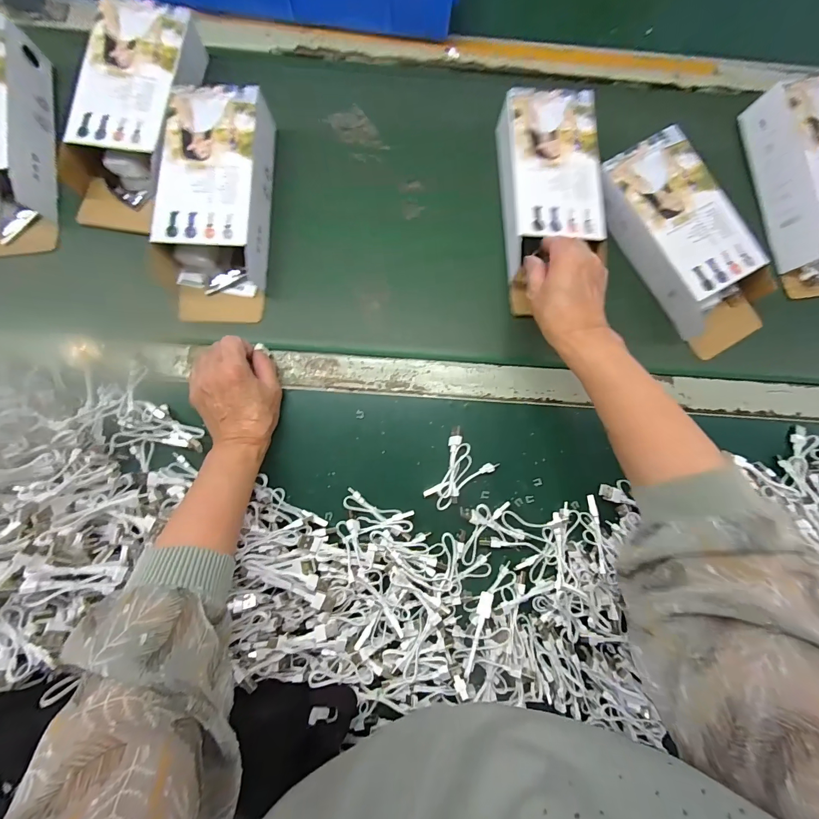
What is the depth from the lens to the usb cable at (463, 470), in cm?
39.5
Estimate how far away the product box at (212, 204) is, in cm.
41.6
